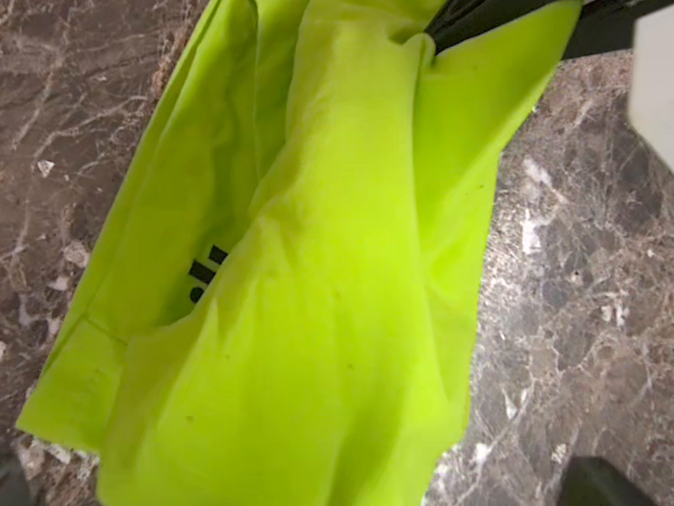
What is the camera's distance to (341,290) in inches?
5.15

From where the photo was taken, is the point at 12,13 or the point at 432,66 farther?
the point at 12,13

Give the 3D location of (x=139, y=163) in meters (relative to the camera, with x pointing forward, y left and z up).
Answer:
(0.230, 0.085, 0.037)

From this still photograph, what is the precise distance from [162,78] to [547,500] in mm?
242

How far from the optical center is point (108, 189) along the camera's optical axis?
8.97 inches

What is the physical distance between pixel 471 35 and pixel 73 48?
167 mm

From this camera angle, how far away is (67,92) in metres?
0.226

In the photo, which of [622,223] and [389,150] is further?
[622,223]

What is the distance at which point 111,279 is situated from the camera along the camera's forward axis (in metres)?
0.222

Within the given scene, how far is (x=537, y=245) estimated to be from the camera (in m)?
0.271

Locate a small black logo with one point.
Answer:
(206, 271)

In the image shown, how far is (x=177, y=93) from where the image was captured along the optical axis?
234 millimetres

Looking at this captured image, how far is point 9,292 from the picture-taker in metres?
0.218

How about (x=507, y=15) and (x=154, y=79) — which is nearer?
(x=507, y=15)

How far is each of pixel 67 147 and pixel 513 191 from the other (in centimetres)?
20.3

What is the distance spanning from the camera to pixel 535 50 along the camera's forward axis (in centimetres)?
17.1

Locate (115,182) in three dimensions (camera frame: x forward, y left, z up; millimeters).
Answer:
(229, 94, 28)

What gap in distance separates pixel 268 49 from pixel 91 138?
0.084 meters
